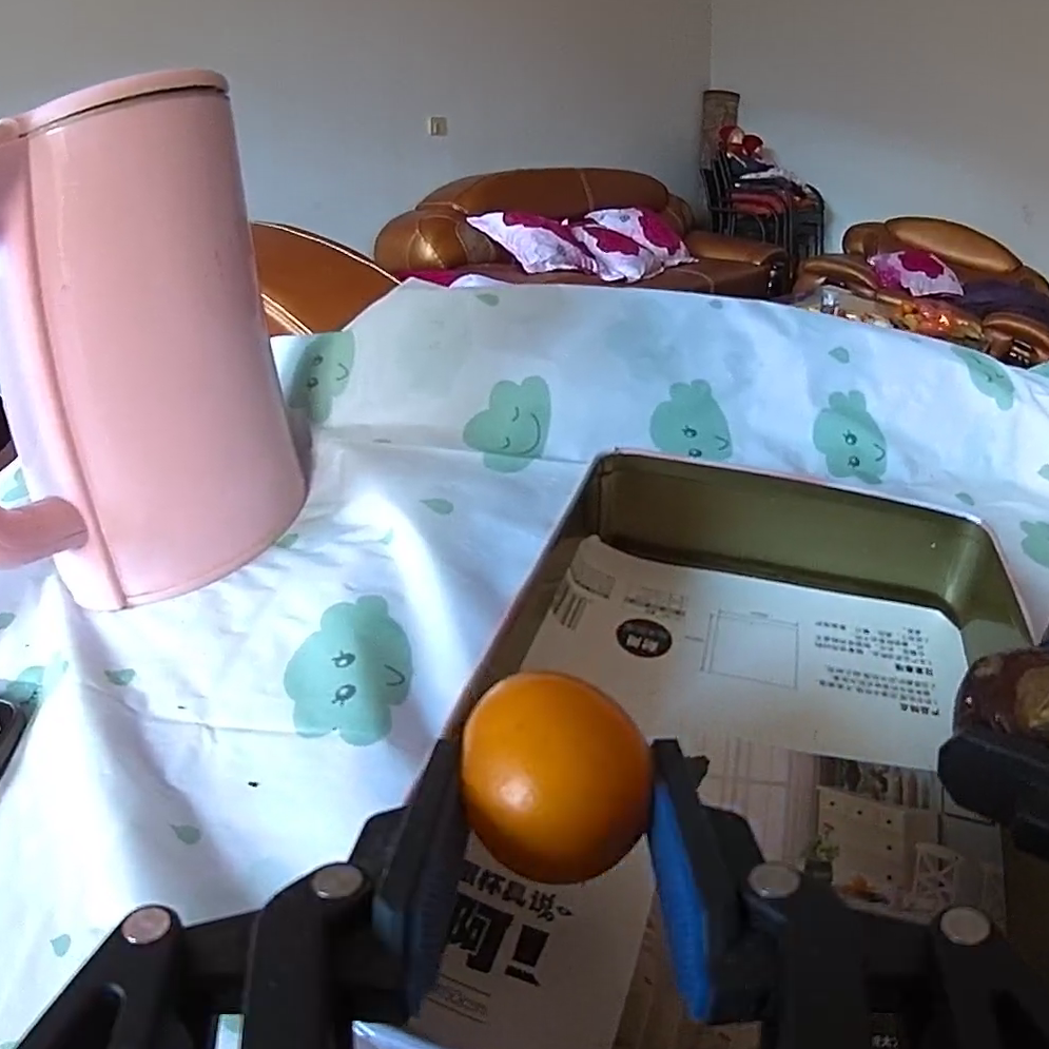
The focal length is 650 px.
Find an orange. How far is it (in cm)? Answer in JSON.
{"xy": [554, 772], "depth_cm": 9.8}
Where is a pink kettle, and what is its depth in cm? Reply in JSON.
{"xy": [102, 206], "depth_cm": 15.1}
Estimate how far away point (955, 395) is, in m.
0.321
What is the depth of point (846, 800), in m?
0.161
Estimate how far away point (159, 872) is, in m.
0.134
